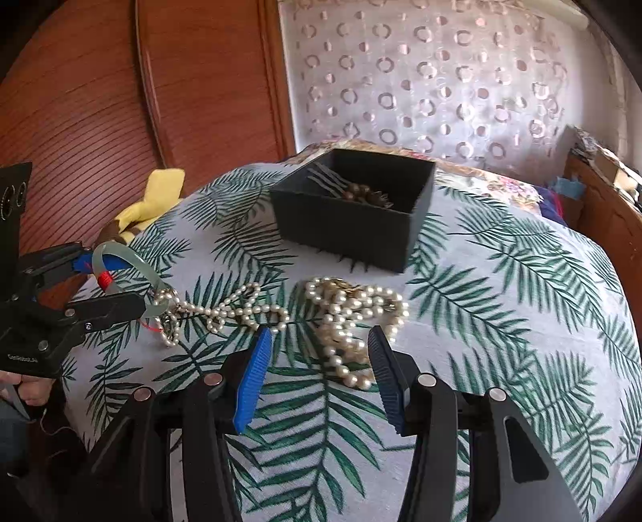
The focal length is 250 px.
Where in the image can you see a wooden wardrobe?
(120, 100)

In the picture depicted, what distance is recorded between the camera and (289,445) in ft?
0.365

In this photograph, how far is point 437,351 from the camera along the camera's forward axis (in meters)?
0.142

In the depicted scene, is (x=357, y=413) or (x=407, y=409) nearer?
(x=407, y=409)

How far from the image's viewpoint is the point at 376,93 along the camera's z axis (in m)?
1.591

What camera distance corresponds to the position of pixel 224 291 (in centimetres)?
20.3

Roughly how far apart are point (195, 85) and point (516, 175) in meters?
2.234

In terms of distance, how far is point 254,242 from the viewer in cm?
25.0

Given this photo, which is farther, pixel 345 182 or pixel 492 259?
pixel 345 182

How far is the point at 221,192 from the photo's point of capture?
0.365 metres

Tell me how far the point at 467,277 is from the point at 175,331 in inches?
9.60

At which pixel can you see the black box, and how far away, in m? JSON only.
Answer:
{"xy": [349, 224], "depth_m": 0.189}

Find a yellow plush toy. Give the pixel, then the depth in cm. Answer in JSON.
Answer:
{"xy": [152, 200], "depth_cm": 51.3}

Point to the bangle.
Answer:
(133, 253)

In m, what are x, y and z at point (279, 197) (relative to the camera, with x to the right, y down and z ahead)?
(-0.036, -0.064, 0.208)

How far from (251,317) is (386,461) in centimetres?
13.6

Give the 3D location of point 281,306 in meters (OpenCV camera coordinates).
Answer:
(-0.029, 0.027, 0.185)

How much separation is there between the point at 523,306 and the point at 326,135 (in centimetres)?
230.0

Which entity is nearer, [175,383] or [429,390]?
[429,390]

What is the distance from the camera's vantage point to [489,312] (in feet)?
0.506

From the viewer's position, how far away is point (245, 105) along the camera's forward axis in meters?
0.960

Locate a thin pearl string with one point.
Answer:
[225, 309]
